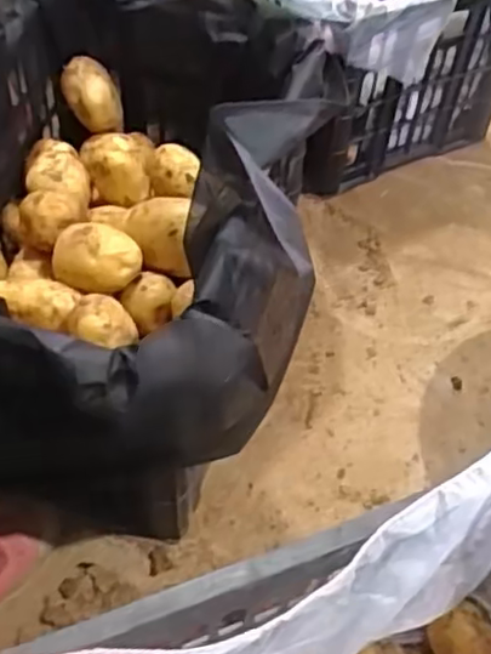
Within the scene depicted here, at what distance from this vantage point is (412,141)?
1.13 m

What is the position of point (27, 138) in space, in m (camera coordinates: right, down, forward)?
(-0.258, -0.224, 0.914)

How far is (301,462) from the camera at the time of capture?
0.82 m

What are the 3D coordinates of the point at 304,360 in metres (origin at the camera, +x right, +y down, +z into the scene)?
(0.072, 0.040, 0.908)

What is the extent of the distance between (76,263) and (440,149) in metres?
0.67

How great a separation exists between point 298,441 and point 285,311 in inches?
9.87

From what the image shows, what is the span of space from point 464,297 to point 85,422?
0.58 metres

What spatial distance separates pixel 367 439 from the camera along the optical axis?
84.6cm

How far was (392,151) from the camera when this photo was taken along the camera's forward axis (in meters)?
1.12

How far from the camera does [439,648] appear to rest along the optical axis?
631 millimetres

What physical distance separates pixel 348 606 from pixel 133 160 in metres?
0.55

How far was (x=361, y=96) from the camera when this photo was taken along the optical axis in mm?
995

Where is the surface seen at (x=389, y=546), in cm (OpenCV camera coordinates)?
(9.3, 14.0, 48.8)

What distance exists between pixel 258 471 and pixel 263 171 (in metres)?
0.32

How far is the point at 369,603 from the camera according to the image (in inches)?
18.96

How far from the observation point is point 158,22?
875 millimetres

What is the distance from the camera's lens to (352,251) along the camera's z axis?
102.6 centimetres
